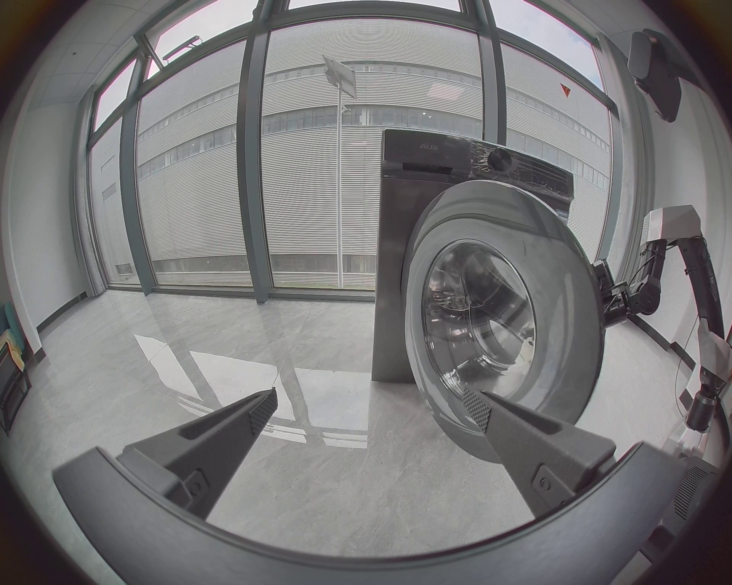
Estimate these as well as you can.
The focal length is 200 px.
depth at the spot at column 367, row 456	48.6cm
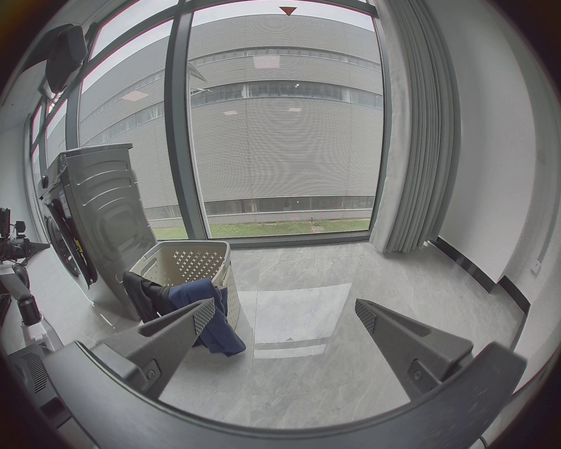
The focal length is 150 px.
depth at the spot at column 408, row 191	78.7cm
